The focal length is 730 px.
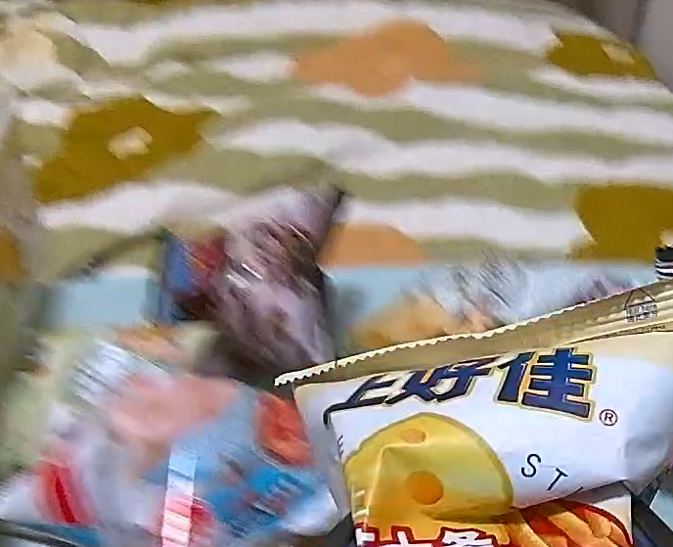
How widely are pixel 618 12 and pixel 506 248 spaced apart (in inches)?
36.69

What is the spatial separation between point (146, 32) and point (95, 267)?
0.542 m

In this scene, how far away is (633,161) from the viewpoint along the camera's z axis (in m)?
0.894

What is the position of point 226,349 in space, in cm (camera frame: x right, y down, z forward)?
(-5.3, 3.5, 34.6)

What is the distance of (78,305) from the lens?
17.15 inches

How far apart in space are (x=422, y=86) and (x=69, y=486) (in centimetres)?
86.1

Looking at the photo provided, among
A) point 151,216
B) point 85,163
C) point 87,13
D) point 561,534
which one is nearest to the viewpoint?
point 561,534

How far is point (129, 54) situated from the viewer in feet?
3.597

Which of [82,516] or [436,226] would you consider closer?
[82,516]

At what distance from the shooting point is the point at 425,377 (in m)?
0.143

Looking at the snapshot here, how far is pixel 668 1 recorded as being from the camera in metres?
1.292

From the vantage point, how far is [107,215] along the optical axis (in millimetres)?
777

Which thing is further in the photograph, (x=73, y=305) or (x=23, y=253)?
(x=73, y=305)

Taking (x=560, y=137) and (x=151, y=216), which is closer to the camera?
(x=151, y=216)

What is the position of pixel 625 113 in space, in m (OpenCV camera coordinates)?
(0.411, -0.243, 0.990)

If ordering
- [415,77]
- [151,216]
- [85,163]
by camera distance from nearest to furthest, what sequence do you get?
[151,216] < [85,163] < [415,77]

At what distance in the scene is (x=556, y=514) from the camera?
0.393 feet

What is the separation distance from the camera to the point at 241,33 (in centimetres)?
110.8

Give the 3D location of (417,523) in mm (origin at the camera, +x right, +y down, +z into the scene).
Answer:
(13, 44, 124)

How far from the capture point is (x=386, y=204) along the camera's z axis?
828 mm

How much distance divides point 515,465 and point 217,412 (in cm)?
14.3

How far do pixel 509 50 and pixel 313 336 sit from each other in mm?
908

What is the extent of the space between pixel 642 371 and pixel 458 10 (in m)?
1.167
